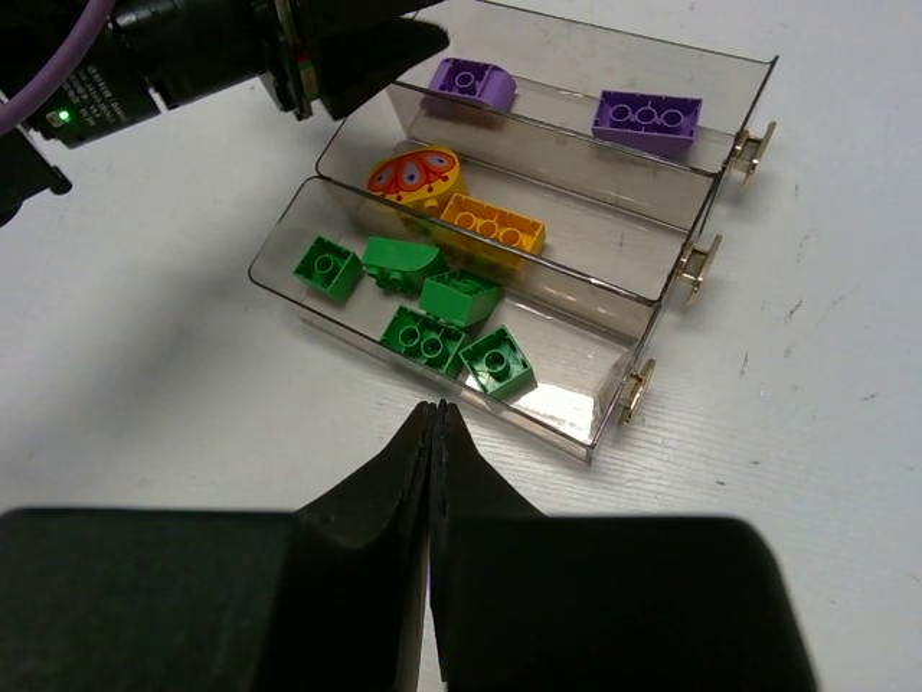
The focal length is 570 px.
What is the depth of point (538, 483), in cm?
32.3
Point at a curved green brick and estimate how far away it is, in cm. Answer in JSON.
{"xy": [463, 299], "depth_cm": 32.2}
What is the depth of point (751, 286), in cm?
33.2
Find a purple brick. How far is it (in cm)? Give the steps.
Pixel: (651, 123)
Endpoints: (594, 120), (696, 129)
Size in pixels = sqrt((696 - 594)**2 + (129 - 120)**2) = 102 px
Physical size ~ 6.4 cm
Depth = focal length * physical size / size in pixels = 570 * 6.4 / 102 = 35.8 cm
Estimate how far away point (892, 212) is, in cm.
32.7
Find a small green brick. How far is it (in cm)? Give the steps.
Pixel: (332, 267)
Endpoints: (307, 254), (357, 283)
Size in pixels = sqrt((357 - 307)**2 + (283 - 254)**2) = 58 px
Physical size ~ 3.9 cm
Depth = focal length * physical size / size in pixels = 570 * 3.9 / 58 = 38.3 cm
